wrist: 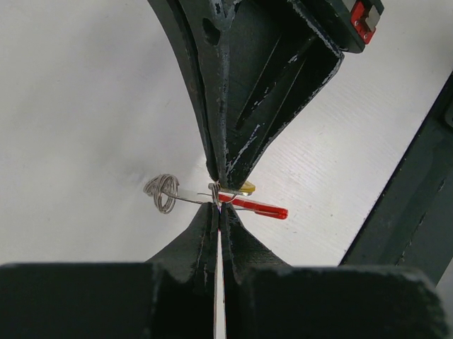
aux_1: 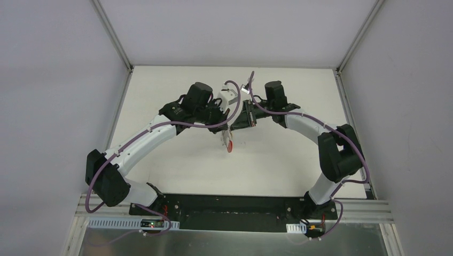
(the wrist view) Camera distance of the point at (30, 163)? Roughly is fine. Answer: 31 cm
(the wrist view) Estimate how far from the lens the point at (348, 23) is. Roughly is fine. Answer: 12 cm
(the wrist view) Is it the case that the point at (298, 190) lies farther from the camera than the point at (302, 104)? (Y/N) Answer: Y
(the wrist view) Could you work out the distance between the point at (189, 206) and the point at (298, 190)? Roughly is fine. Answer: 13 cm
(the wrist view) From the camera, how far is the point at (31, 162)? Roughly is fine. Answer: 31 cm
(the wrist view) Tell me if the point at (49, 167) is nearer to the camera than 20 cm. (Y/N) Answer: N
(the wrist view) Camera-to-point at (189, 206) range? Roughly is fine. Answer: 34 cm
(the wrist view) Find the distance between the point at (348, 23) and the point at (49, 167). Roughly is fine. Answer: 30 cm
